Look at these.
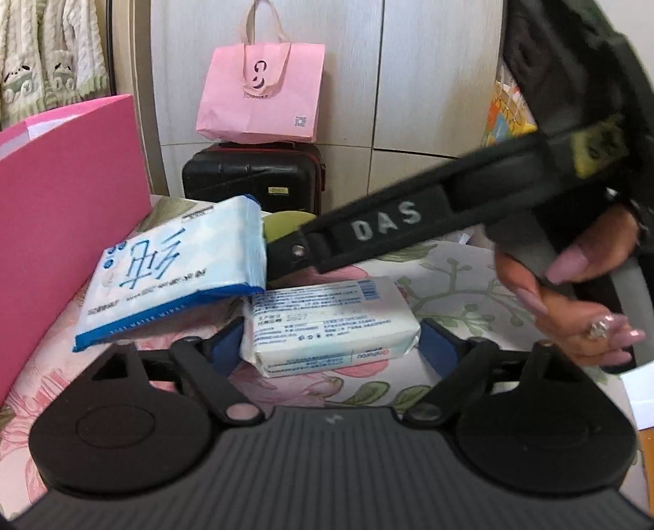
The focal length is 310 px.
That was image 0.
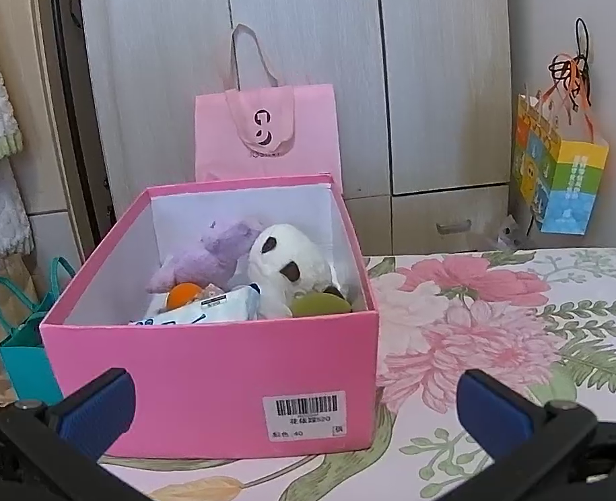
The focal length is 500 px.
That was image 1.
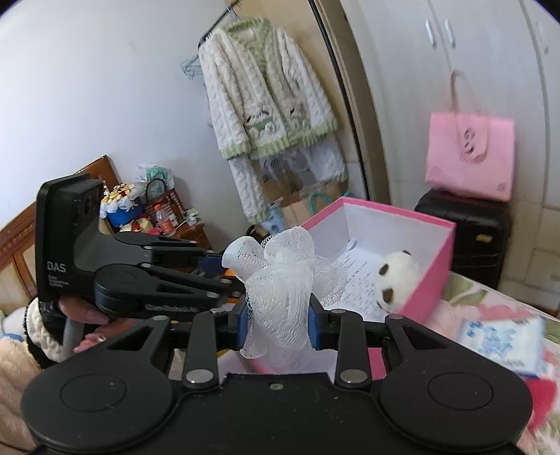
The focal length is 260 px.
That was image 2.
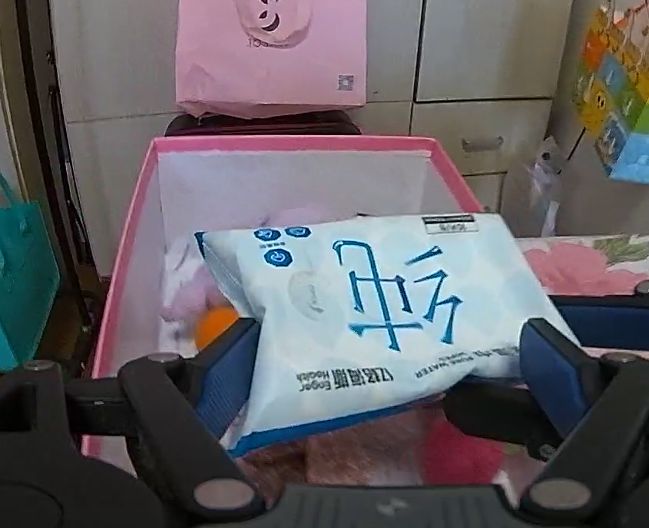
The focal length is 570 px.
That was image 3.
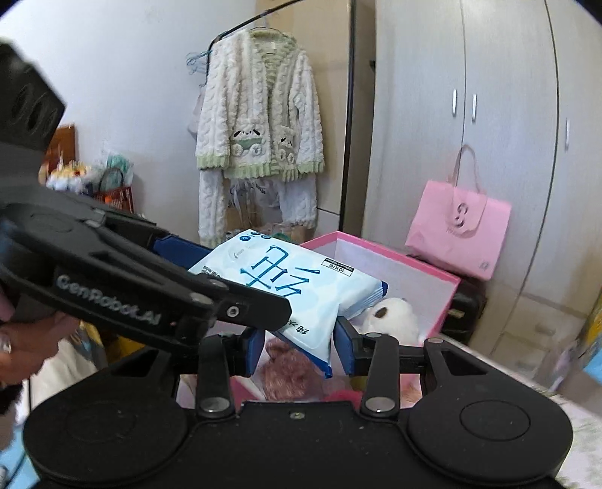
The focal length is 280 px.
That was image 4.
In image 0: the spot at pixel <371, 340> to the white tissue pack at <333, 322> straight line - 0.019 meters
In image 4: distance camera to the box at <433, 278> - 0.342 meters
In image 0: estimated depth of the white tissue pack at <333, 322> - 0.135 meters
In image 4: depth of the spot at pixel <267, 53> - 0.908 meters
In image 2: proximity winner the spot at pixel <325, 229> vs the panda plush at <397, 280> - the panda plush at <397, 280>
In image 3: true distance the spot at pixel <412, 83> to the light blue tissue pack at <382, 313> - 1.031 meters
